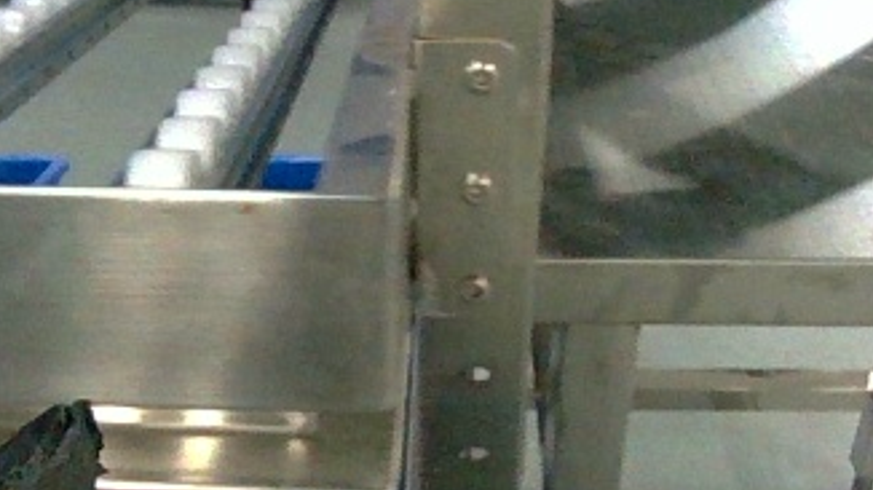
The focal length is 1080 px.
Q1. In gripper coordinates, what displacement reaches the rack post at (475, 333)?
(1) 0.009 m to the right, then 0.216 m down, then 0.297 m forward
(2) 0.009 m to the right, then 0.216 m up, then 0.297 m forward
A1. (1)

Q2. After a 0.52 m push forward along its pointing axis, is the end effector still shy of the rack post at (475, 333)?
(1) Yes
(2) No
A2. (2)

